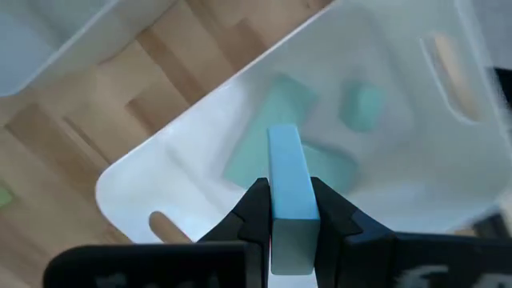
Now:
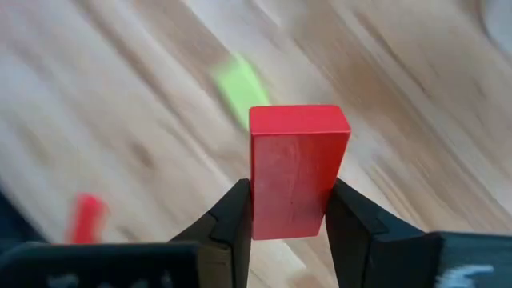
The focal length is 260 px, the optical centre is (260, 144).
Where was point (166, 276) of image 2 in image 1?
on the gripper
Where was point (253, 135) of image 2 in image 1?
moved
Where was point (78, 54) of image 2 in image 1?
out of view
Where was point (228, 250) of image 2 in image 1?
on the gripper
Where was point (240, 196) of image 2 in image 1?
on the gripper
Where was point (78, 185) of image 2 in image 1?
out of view
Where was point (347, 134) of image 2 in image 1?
moved
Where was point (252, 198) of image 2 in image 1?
on the gripper
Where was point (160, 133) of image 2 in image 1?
out of view
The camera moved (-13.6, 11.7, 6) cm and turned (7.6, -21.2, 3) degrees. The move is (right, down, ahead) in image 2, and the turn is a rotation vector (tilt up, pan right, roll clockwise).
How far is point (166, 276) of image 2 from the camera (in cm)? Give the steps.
Match in image 1: it moves with the camera, so can't triangulate
Depth ~ 3.7 cm
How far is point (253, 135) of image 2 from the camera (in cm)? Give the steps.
Match in image 1: it moved, so can't triangulate
Depth ~ 7.5 cm
